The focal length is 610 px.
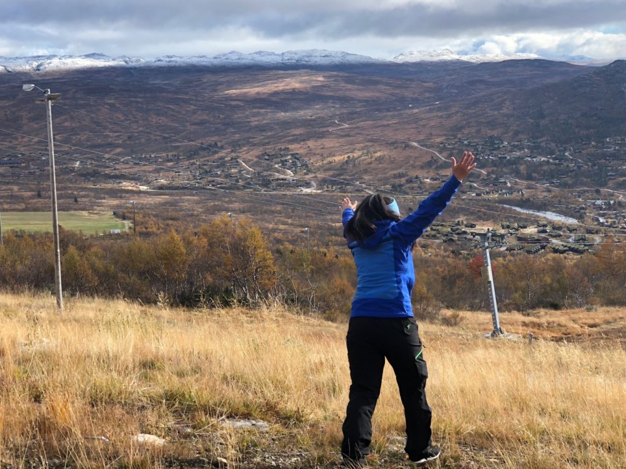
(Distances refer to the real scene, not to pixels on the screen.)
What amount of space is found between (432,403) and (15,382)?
10.3ft

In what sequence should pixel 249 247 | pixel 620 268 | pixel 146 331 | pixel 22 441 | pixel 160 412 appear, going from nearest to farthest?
1. pixel 22 441
2. pixel 160 412
3. pixel 146 331
4. pixel 249 247
5. pixel 620 268

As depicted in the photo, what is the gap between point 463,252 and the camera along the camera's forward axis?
5616cm

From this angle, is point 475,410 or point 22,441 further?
point 475,410

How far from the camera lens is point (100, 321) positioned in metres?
7.79

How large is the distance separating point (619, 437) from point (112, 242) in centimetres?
5187

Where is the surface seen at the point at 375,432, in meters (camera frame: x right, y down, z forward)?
(0.41, 1.30, 3.99)

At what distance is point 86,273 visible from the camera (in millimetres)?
37675

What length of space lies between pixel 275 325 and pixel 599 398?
433 cm

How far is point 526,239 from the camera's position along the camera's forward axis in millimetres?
60362

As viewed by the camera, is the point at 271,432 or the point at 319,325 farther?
the point at 319,325

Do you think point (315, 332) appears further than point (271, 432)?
Yes

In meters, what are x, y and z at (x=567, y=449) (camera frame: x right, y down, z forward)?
(1.54, 1.30, 3.70)

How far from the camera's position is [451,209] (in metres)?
75.6

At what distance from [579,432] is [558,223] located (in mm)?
70942

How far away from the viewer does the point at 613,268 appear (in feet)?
154

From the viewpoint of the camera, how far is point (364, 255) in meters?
3.65

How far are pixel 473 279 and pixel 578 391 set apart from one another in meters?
43.9

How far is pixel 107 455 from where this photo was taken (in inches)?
128

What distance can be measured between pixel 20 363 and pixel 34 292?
22.2 metres

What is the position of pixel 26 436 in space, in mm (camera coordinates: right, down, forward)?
(-1634, 1155, 3457)

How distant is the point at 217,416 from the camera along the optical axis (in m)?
4.14

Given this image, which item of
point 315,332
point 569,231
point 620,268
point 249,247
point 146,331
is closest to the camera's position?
point 146,331
